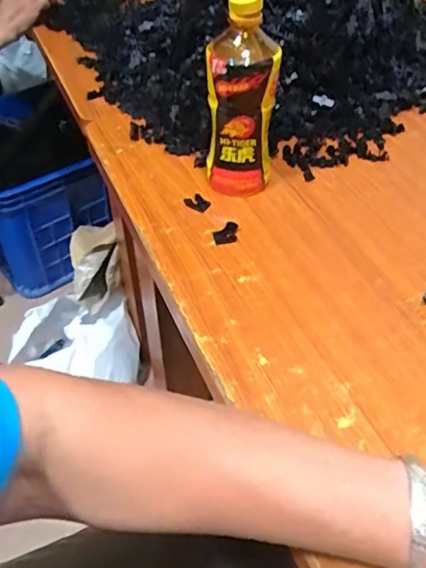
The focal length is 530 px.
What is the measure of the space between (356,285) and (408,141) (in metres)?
0.27

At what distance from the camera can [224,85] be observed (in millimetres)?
491

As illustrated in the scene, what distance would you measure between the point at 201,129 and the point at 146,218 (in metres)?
0.15

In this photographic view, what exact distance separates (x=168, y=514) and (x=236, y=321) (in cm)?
19.9

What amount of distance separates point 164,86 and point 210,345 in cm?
40.6

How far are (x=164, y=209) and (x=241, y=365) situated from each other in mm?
208

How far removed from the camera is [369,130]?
0.66 metres

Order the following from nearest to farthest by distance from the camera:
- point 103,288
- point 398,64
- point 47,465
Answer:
point 47,465
point 398,64
point 103,288

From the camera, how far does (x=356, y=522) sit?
0.923 feet

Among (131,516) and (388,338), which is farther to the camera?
(388,338)

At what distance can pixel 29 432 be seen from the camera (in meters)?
0.27

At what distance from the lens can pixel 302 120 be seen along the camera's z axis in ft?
2.14

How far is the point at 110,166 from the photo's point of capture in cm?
61.0

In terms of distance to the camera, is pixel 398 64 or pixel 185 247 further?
pixel 398 64

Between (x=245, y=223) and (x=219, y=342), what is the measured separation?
152mm

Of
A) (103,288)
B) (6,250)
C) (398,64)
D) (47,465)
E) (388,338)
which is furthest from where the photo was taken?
(6,250)

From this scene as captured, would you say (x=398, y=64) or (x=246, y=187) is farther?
(x=398, y=64)

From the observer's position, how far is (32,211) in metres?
1.15

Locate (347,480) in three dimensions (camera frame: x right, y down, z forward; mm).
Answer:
(71, 104, 287)

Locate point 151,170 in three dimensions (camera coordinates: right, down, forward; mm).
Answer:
(-71, -133, 615)

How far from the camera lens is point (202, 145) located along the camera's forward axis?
624 mm

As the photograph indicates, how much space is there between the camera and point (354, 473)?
0.953 ft

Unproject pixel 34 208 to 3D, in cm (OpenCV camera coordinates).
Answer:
(-38.7, -16.4, 114.3)
